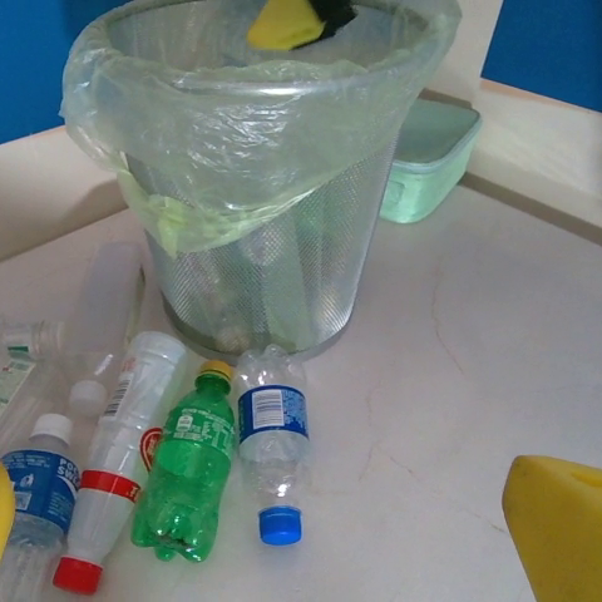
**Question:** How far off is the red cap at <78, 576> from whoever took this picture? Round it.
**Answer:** 33 centimeters

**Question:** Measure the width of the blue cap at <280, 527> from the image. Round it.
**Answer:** 3 centimeters

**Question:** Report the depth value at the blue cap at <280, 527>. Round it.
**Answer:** 34 centimeters

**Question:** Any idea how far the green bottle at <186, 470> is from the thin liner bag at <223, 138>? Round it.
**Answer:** 23 centimeters

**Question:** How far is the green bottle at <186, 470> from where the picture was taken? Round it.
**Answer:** 35 centimeters

